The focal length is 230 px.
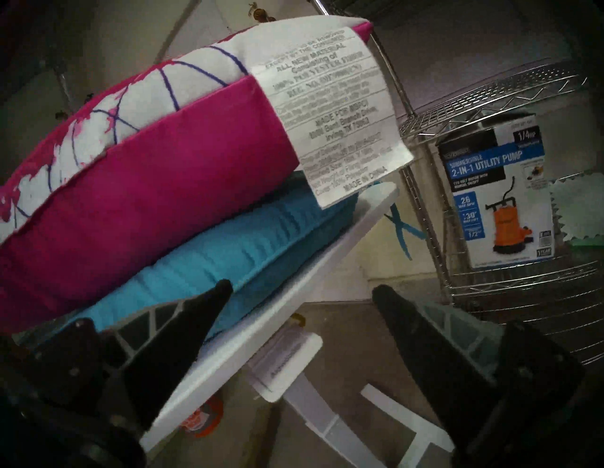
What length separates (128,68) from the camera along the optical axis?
1.380 meters

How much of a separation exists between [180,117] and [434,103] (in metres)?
1.024

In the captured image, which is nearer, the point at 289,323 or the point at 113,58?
the point at 289,323

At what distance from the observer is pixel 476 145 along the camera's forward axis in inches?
15.63

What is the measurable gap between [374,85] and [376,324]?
4.529ft

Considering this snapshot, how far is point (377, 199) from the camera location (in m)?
0.346

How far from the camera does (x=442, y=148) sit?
0.434m

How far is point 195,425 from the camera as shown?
107.7 centimetres

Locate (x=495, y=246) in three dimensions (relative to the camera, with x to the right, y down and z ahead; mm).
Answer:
(447, 31, 470)

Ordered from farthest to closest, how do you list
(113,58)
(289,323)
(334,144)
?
(113,58) → (289,323) → (334,144)

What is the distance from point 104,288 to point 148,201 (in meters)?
0.106

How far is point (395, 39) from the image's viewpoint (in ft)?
2.509

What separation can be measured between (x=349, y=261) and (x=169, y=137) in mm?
1269

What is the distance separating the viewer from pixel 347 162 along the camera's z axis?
13.4cm

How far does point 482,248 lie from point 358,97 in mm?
549

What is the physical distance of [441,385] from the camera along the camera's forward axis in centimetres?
6.2

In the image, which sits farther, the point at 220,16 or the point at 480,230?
the point at 220,16

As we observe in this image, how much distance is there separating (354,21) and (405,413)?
1121 millimetres

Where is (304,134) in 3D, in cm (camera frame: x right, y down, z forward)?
(0.2, -5.4, 12.4)

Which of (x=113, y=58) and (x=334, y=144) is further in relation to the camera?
(x=113, y=58)

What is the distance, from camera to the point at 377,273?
127.0 cm

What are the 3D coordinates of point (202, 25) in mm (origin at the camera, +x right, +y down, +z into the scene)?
(-523, -1104, 1010)

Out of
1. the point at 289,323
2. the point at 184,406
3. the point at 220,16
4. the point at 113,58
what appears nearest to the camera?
the point at 184,406
